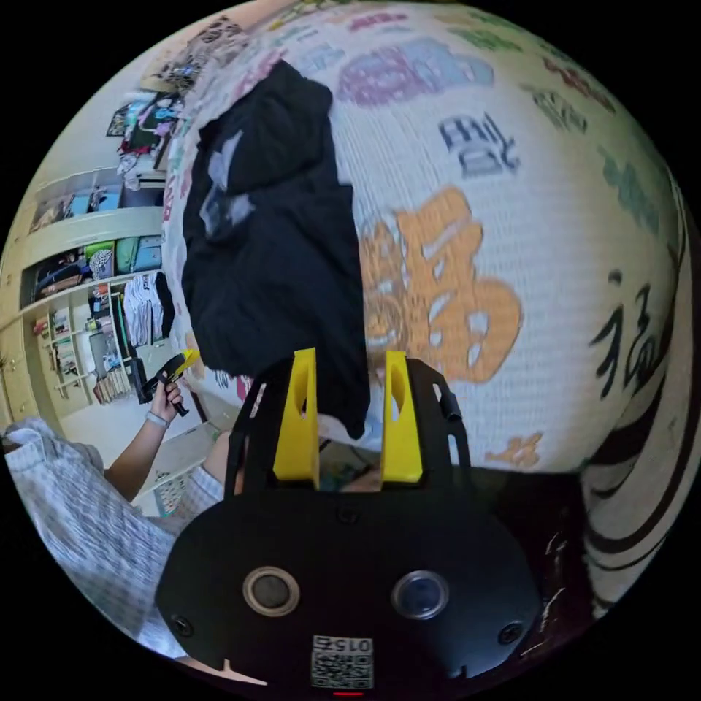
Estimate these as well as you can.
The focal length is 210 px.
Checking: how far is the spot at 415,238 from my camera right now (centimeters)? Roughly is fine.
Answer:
About 15cm
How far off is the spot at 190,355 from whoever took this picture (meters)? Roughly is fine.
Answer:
About 0.53m
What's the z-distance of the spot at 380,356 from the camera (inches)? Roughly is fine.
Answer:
About 8in
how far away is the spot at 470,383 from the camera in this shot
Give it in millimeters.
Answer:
About 160mm
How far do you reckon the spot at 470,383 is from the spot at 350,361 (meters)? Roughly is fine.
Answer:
About 0.12m
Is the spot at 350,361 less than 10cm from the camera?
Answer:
No
